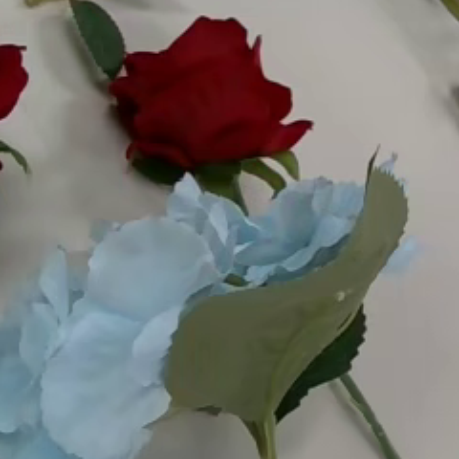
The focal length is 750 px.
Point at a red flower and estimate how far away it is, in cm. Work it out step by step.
Location: (209, 94)
Edges: (132, 141), (263, 74)
Size in pixels = sqrt((263 - 132)^2 + (141 - 74)^2) = 147 px
Physical size: about 6.5 cm
Depth = focal length * physical size / size in pixels = 750 * 6.5 / 147 = 33.2 cm
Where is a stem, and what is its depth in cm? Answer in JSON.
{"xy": [391, 454], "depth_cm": 38.5}
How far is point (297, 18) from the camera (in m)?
0.53
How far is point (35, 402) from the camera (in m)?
0.20
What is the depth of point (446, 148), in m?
0.62
